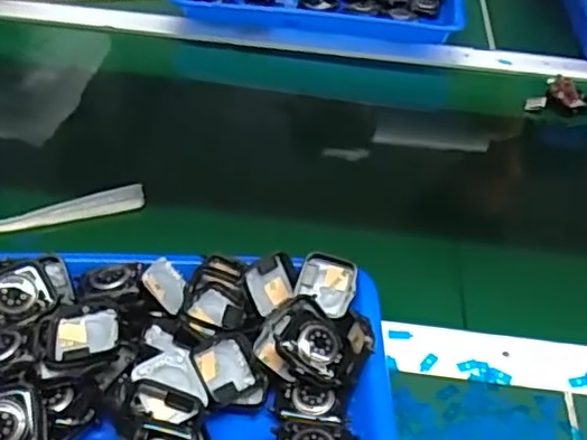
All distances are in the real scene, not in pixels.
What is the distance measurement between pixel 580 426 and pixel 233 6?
1.877ft

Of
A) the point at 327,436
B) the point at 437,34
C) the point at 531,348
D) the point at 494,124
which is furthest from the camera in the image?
the point at 494,124

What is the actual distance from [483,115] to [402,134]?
0.426 ft

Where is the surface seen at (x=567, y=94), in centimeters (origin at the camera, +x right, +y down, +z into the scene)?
(27.7, -12.6, 67.8)

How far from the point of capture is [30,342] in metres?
0.377

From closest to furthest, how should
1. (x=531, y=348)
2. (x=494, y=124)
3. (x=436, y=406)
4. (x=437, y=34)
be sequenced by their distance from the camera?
(x=436, y=406) < (x=531, y=348) < (x=437, y=34) < (x=494, y=124)

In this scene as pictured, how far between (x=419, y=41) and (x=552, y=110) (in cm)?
16.4

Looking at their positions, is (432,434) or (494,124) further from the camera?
(494,124)

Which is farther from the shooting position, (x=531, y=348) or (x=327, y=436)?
(x=531, y=348)

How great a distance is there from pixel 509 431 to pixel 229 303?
0.621 ft

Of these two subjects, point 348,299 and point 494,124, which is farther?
point 494,124

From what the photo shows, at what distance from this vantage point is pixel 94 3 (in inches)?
31.36

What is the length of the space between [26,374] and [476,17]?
68.2 cm

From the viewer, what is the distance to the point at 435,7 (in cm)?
79.7

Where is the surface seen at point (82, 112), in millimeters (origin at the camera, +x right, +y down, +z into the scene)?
(-813, -411, 2640)

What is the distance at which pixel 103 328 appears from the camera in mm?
395

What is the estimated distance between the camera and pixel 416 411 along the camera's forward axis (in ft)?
1.313

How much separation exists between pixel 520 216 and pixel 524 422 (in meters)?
1.540

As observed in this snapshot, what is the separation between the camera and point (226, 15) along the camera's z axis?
0.772 metres

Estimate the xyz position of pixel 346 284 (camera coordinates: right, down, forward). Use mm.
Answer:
(36, 43, 442)

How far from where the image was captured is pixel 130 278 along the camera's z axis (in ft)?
1.380

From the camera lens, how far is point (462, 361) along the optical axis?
430mm

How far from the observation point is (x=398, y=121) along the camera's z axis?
1069 millimetres
